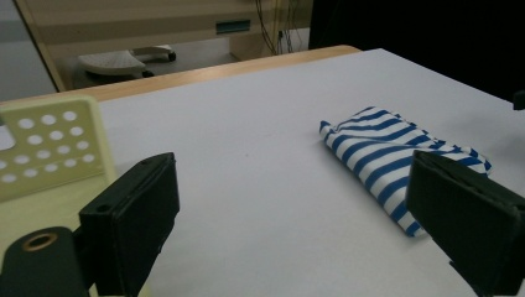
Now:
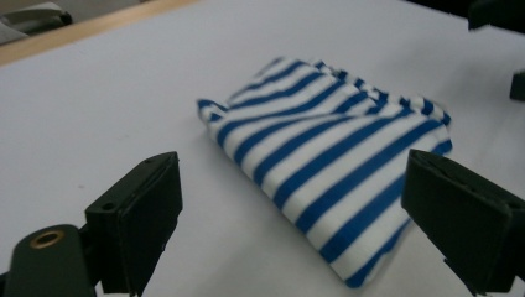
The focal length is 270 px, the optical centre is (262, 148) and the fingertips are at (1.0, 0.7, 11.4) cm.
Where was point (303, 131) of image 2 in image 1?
[389, 147]
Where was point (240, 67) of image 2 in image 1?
[344, 108]
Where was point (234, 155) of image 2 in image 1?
[343, 154]
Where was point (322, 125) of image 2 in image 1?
[400, 147]
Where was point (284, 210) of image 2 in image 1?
[371, 189]
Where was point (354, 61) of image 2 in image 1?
[422, 119]
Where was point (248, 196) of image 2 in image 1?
[348, 180]
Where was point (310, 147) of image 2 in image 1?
[393, 155]
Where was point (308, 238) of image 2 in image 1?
[384, 207]
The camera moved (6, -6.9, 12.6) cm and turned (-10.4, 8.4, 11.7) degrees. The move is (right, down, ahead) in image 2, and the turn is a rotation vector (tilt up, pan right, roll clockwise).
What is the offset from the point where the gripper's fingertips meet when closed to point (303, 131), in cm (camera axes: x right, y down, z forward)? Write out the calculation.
Match in image 1: (389, 147)
Lens distortion: small
With the camera's turn undone = (389, 147) rotated by (10.4, -8.4, -11.7) degrees = (339, 78)
Disparity in y = 78 - 131 = -53 px
Pixels from centre = 78 - 148 = -70 px
Depth = (focal length * move down - pixels from centre * move ahead) / disparity = (270 * (-6.9) - (-70) * 12.6) / (-53) = (-1863 - (-882)) / (-53) = -981 / (-53) = 18.5 cm
Right of the camera = (x - centre x) * depth / focal length = (303 - 262) * 18.5 / 270 = 2.8 cm
Down from the camera = (y - centre y) * depth / focal length = (131 - 148) * 18.5 / 270 = -1.2 cm
Offset = (right, down, depth) - fingertips = (2.8, -1.2, 18.5) - (1.0, 0.7, 11.4) = (1.8, -1.9, 7.1) cm
Between the fingers? no
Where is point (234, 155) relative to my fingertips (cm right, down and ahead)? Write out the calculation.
Match in image 1: (343, 154)
Lens distortion: small
With the camera's turn undone = (343, 154) rotated by (10.4, -8.4, -11.7) degrees = (297, 93)
Disparity in x = 297 - 234 = 63 px
Pixels from centre = 297 - 262 = 35 px
Depth = (focal length * move right - pixels from centre * move ahead) / disparity = (270 * 6 - 35 * 12.6) / 63 = (1620 - 441) / 63 = 1179 / 63 = 18.7 cm
Right of the camera = (x - centre x) * depth / focal length = (234 - 262) * 18.7 / 270 = -1.9 cm
Down from the camera = (y - centre y) * depth / focal length = (155 - 148) * 18.7 / 270 = 0.5 cm
Offset = (right, down, depth) - fingertips = (-1.9, 0.5, 18.7) - (1.0, 0.7, 11.4) = (-2.9, -0.2, 7.3) cm
Between the fingers? no
